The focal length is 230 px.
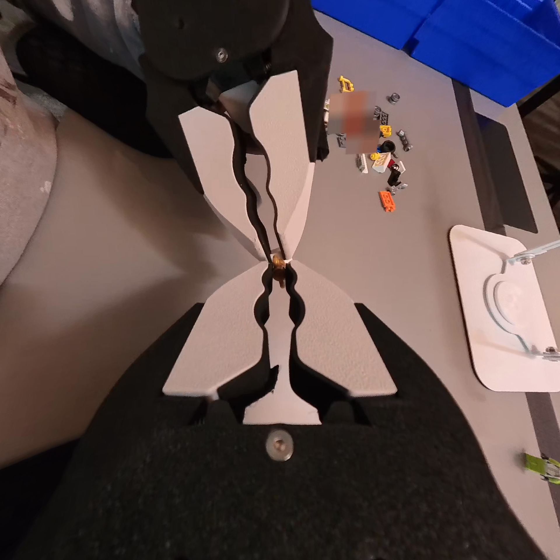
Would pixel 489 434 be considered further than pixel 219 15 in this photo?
Yes

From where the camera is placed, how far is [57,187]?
205 mm

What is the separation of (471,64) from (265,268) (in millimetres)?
640

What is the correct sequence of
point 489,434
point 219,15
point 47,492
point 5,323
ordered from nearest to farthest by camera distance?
point 219,15 → point 47,492 → point 5,323 → point 489,434

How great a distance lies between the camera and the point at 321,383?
67mm

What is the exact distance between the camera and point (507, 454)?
26.7 centimetres

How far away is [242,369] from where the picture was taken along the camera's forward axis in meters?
0.069

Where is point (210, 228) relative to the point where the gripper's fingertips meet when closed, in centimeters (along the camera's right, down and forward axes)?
(-7.0, -4.4, 9.2)

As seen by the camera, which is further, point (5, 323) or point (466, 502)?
point (5, 323)

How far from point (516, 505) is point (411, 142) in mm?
480

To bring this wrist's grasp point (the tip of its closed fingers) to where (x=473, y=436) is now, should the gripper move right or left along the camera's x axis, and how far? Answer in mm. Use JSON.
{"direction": "right", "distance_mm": 45}

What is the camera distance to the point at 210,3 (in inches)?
4.13

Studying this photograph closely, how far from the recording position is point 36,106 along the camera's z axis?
0.681 ft

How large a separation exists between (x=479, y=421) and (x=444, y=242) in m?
0.225

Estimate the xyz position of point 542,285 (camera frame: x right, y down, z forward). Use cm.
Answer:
(41.8, 0.8, 37.4)

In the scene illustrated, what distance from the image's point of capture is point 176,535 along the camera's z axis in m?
0.038

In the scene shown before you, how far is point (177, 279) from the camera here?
0.701 ft

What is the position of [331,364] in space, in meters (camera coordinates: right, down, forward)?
(0.016, 0.026, 0.071)

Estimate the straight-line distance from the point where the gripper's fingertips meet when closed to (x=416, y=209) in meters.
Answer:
0.290

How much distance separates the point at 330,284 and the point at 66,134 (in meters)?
0.285

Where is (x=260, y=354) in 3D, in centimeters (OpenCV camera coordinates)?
(-0.6, 2.3, 7.4)

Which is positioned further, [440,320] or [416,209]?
[416,209]

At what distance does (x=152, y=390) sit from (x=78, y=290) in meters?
0.180

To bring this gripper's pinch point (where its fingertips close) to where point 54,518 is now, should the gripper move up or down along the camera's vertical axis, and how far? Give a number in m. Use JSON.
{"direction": "down", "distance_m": 0.052}

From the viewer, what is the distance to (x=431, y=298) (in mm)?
298

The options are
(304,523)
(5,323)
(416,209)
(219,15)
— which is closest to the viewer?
(304,523)

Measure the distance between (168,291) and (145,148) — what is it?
0.146 meters
